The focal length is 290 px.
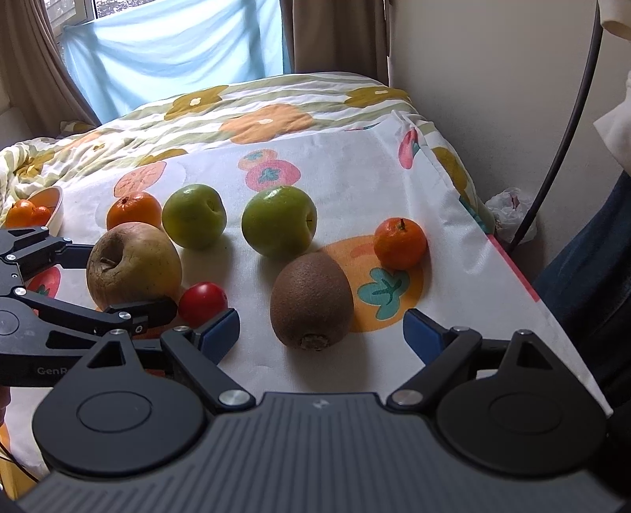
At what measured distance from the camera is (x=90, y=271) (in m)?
0.152

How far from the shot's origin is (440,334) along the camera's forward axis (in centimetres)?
9.5

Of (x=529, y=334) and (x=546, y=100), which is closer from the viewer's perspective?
(x=529, y=334)

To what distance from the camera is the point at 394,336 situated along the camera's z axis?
0.569 ft

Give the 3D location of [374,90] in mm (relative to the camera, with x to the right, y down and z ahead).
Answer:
(201, -546, 944)

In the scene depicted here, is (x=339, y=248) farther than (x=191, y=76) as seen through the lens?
No

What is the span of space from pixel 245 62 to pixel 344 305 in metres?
1.598

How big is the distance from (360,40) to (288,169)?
1300 mm

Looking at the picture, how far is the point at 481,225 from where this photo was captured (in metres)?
0.159

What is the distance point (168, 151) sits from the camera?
0.757 m

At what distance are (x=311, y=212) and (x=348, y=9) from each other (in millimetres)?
1407

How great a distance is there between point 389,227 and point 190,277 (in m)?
0.155

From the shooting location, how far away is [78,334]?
9.4 centimetres

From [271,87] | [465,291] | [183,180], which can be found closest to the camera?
[465,291]

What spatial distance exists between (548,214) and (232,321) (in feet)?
2.415

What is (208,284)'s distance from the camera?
0.181 metres

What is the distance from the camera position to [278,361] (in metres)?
0.167

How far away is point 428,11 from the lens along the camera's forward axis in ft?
2.543

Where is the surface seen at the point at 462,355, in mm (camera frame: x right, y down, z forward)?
(41, 32, 72)

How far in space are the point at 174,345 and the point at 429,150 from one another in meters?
0.266

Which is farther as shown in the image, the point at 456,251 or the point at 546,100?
the point at 546,100

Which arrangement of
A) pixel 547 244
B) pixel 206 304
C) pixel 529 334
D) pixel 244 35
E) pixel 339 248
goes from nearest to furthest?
1. pixel 529 334
2. pixel 206 304
3. pixel 339 248
4. pixel 547 244
5. pixel 244 35

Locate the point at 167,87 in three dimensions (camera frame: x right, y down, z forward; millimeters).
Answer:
(-837, -861, 1309)
